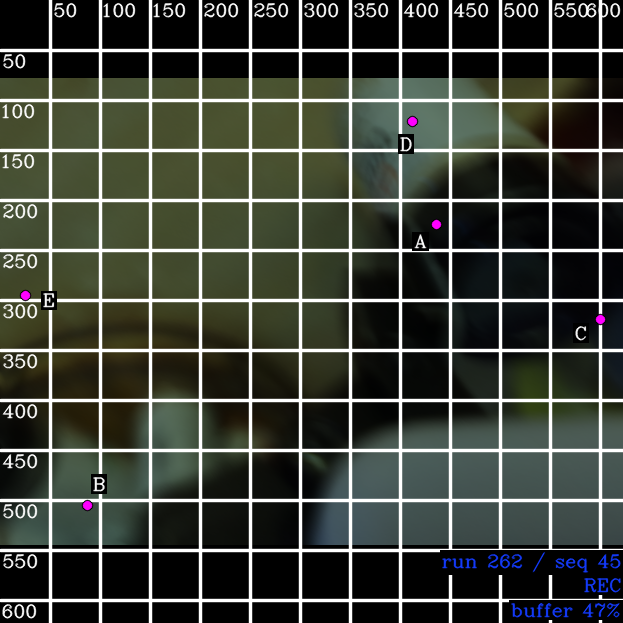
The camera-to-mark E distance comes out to 368 mm.
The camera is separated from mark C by 163 mm.
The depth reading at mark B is 340 mm.
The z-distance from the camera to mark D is 182 mm.
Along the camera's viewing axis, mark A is 155 mm out.
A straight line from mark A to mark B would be 255 mm long.
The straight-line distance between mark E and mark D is 262 mm.
